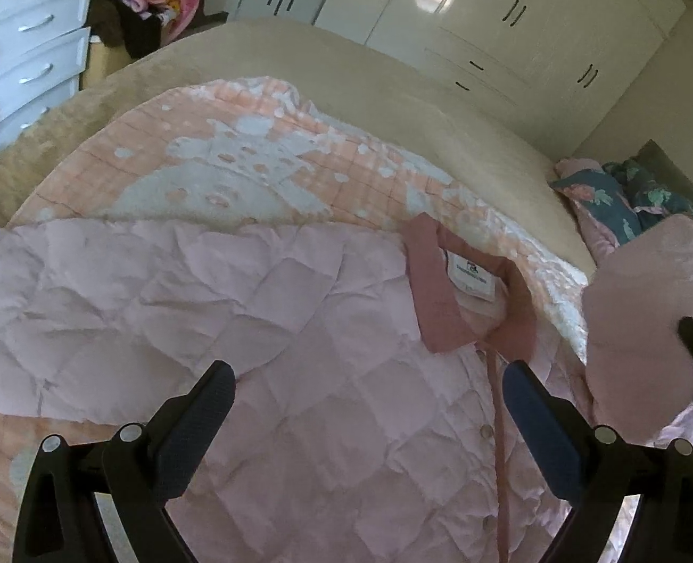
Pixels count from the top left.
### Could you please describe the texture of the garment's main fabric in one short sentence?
It is puffy and quilted, with stitched lines forming diamond-like shapes.

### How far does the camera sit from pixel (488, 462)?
11.0 in

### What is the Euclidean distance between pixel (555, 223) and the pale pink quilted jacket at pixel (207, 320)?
39.8 in

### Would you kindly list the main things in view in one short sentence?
There is a pink quilted jacket, a peach-and-white blanket, a bed, some floral bedding, pale cabinets, a white chest of drawers and two black gripper arms.

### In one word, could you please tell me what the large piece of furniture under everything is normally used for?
Sleeping

